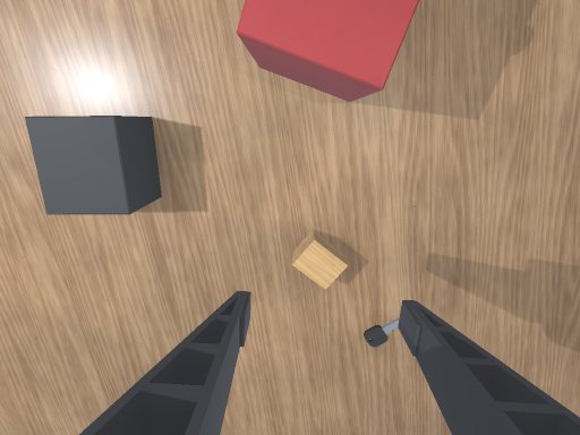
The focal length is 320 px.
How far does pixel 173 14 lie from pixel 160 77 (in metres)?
0.043

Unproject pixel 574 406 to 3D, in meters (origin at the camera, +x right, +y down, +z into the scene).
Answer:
(0.276, 0.183, 0.315)

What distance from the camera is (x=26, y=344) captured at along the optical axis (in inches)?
12.08

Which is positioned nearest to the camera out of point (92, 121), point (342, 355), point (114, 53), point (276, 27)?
point (276, 27)

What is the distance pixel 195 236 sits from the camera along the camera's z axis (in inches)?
10.74

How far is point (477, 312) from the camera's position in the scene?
288 millimetres

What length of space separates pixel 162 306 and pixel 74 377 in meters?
0.125

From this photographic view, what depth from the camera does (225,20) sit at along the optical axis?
0.745 feet

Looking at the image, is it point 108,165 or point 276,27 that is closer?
point 276,27

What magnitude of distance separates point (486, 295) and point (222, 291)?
0.231m

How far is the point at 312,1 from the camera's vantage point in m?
0.138

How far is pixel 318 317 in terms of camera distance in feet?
0.960

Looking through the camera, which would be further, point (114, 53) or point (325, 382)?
point (325, 382)

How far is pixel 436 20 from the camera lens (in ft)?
0.737

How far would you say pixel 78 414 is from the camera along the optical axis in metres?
0.329

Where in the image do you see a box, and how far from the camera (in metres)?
[327, 41], 0.142 metres

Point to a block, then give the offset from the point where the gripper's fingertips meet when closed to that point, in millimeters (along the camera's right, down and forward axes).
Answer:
(318, 259), offset (8, -5, 118)

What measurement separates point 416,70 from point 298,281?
0.188 metres

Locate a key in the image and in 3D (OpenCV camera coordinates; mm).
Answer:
(380,333), at (81, 104, 292)

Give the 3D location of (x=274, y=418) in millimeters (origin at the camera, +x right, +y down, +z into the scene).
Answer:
(-15, 202, 326)
